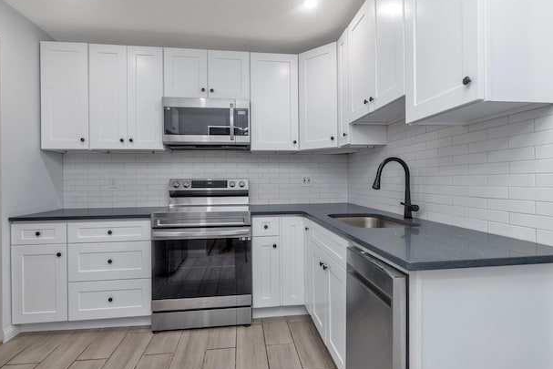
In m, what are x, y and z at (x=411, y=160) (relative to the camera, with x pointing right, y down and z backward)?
(0.97, -0.17, -2.00)

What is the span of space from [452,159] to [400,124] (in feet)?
1.96

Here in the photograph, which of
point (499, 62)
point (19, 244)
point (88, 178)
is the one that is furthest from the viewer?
point (88, 178)

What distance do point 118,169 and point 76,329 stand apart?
1.42 m

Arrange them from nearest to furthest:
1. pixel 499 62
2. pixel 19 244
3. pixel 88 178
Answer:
pixel 499 62 < pixel 19 244 < pixel 88 178

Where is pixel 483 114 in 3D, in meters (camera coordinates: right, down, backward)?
(0.96, -0.32, -1.29)

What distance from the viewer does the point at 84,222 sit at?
2.24 m

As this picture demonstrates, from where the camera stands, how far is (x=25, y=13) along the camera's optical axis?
2184 millimetres

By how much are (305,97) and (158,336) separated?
2.34 meters

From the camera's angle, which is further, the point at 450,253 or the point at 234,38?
the point at 234,38

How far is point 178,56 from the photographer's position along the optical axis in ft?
8.28

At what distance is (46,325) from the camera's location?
228cm

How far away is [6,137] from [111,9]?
122cm

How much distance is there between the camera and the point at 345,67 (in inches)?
87.5

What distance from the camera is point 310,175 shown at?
3.02 m

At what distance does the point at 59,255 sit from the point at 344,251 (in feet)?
7.14

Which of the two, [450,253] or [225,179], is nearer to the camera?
[450,253]

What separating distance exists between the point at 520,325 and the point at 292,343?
4.74 feet

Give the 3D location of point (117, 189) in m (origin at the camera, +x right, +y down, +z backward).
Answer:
(-1.57, 0.05, -2.81)

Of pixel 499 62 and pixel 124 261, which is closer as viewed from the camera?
pixel 499 62

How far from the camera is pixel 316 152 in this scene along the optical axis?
294 cm

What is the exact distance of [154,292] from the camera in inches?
88.7

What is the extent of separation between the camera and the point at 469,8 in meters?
1.00
